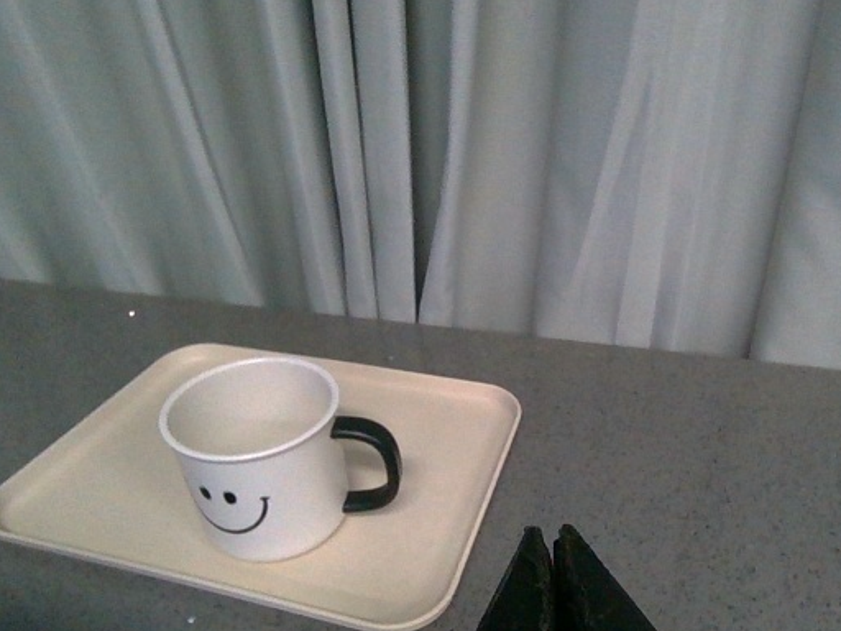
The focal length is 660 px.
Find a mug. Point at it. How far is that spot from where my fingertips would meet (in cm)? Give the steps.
Where the fingertips would meet: pixel (549, 546), depth ≈ 10.0 cm
Mug: pixel (255, 428), depth ≈ 41.3 cm
Ahead = object depth - fingertip depth = 41.3 - 10.0 = 31.3 cm
Right of the fingertips ≈ -16.1 cm
Down from the fingertips ≈ -0.4 cm
Total distance = √(ahead² + right² + down²) = √(31.3² + (-16.1)² + (-0.4)²) = 35.2 cm
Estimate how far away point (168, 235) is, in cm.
65.0
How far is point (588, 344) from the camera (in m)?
0.60
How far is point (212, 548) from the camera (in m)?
0.39
